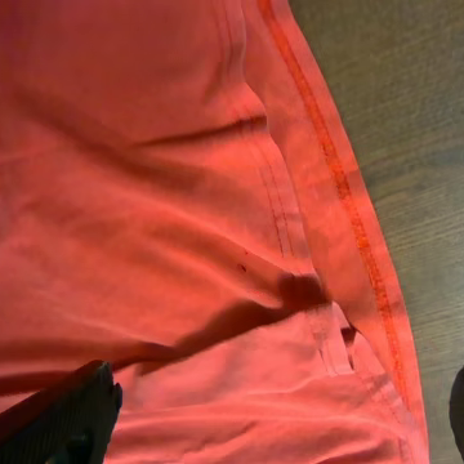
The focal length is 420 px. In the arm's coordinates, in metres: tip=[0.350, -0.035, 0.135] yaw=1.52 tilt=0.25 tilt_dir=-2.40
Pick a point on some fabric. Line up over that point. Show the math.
Fabric: pixel (125, 218)
Spot straight below the gripper: (332, 230)
Offset right in the picture ~ -0.125 m
Offset up in the picture ~ 0.002 m
Picture right, in the arm's axes = (cos(yaw), sin(yaw)) = (cos(1.52), sin(1.52)) = (0.051, 0.999)
Picture up, in the arm's axes = (-sin(yaw), cos(yaw)) = (-0.999, 0.051)
Move = offset right * picture right + offset up * picture up = -0.125 * (0.051, 0.999) + 0.002 * (-0.999, 0.051) = (-0.008, -0.125) m
Target = tip + move = (0.350, -0.035) + (-0.008, -0.125) = (0.342, -0.160) m
Length of the move = sqrt((-0.008)**2 + (-0.125)**2) = 0.125 m
Lined up to begin with (within 0.02 m)? 0.125 >= 0.02, so no
